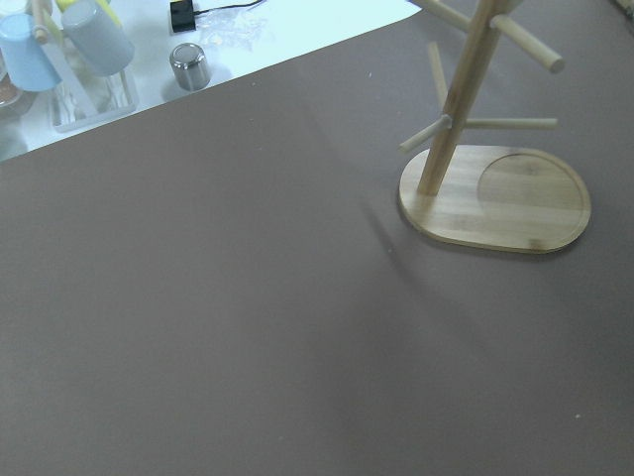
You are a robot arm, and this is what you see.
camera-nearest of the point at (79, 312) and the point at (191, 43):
point at (79, 312)
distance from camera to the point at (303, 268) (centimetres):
52
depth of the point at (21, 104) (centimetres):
75
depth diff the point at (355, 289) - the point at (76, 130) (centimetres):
-23
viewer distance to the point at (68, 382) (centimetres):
47
